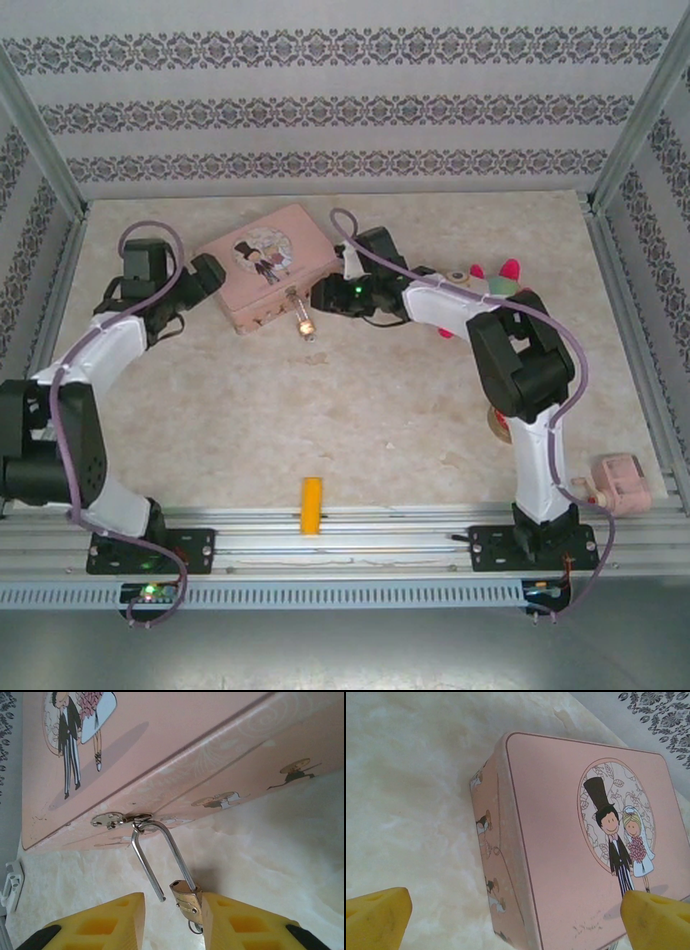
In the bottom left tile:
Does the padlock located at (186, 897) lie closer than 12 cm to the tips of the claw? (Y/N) Y.
